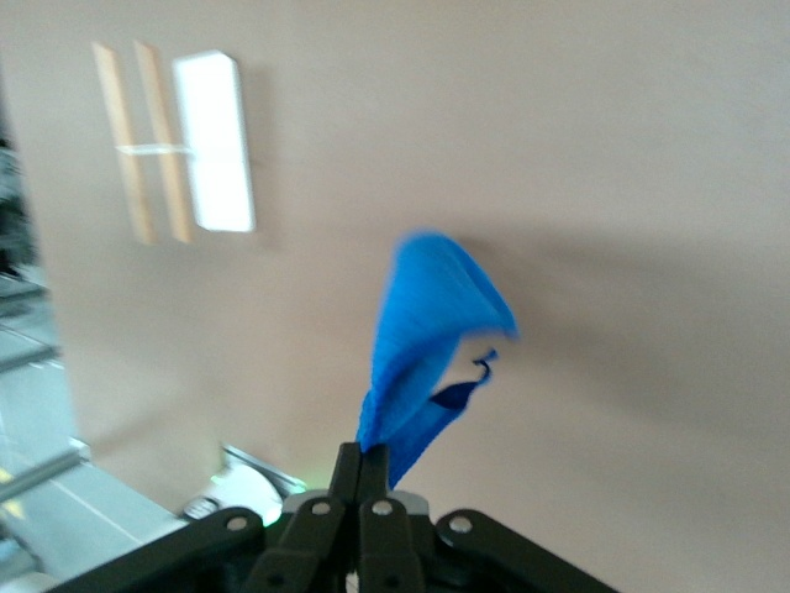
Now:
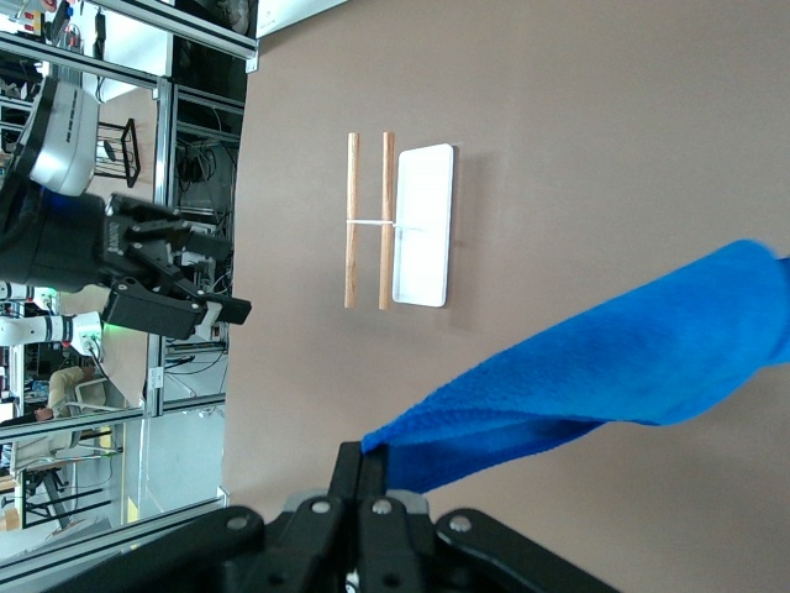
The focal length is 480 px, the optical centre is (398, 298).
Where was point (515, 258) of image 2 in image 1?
[308, 175]
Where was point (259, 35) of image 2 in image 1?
out of view
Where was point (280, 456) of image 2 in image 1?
[128, 398]
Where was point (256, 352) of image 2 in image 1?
[76, 298]
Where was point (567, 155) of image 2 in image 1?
[339, 65]
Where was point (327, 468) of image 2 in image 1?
[176, 401]
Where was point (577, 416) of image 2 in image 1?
moved
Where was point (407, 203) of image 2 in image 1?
[196, 122]
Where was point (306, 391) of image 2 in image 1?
[138, 330]
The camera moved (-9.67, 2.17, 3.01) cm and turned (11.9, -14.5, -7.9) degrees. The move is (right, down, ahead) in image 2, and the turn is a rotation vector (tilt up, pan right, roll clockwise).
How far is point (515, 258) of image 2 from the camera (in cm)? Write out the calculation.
In image 1: (308, 175)
Lens distortion: small
With the camera's turn undone = (308, 175) rotated by (-11.9, 14.5, 7.9) degrees = (442, 276)
Shift in x = 442 − 515 = -73 px
Pixels from centre = 442 − 398 = 44 px
Depth = (focal length × move right − pixels from centre × move ahead) ÷ shift = (480 × (-9.67) − 44 × 3.01) ÷ (-73) = (-4641.6 − 132.44) ÷ (-73) = -4774.04 ÷ (-73) = 65.4 cm
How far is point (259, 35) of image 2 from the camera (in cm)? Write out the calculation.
In image 1: out of view, so can't triangulate
Estimated depth ≈ 111.5 cm
